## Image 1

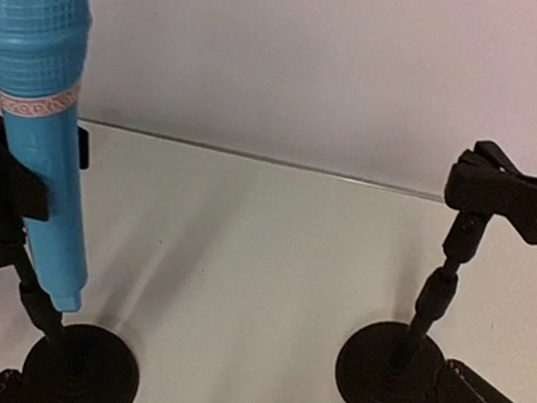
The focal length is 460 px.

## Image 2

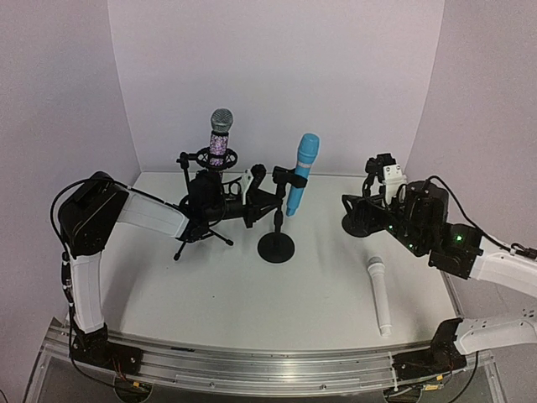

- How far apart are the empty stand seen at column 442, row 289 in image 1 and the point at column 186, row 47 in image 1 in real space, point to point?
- ~477 millimeters
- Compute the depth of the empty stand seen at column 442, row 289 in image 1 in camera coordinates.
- ~304 millimeters
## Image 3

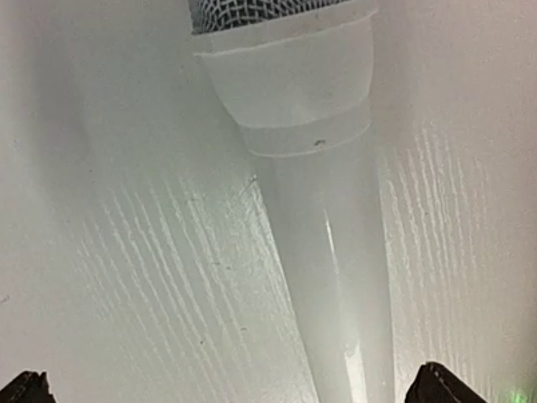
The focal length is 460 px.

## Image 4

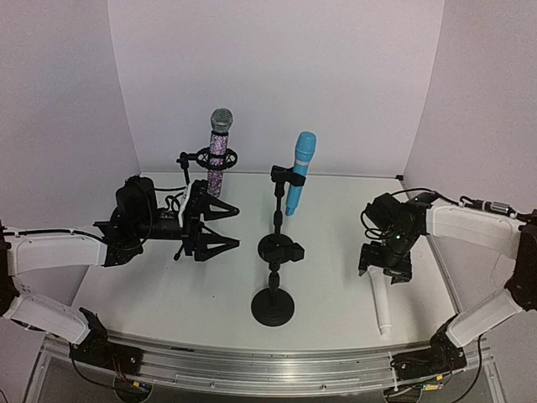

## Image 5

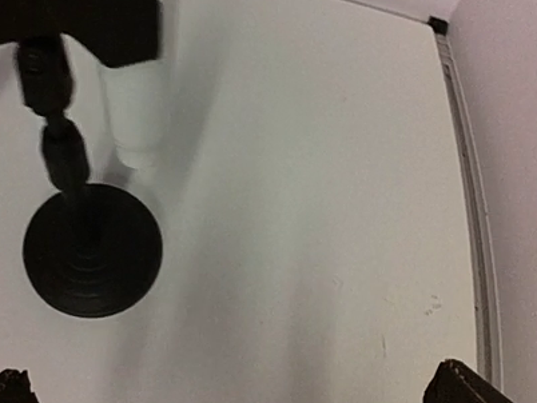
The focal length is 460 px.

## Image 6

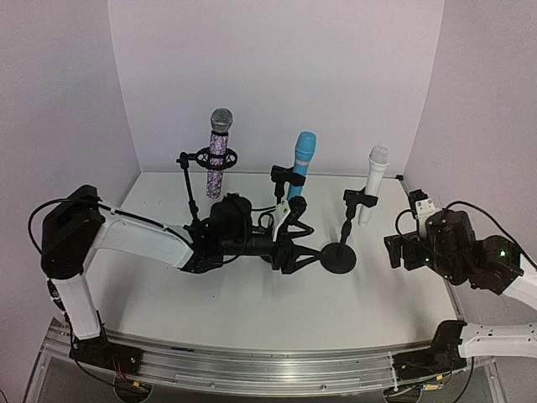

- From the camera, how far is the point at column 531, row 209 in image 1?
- ~236 millimeters
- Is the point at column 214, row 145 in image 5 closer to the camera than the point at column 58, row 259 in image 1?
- no
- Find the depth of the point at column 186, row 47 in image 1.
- ~612 millimeters
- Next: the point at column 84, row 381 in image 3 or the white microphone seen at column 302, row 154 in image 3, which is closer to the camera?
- the white microphone seen at column 302, row 154 in image 3
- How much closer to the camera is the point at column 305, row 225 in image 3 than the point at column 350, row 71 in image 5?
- 377 millimeters
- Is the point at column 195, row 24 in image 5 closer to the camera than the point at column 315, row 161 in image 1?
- yes
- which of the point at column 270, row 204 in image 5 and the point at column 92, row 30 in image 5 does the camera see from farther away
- the point at column 270, row 204 in image 5
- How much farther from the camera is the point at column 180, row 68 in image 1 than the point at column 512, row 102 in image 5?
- 180 millimeters
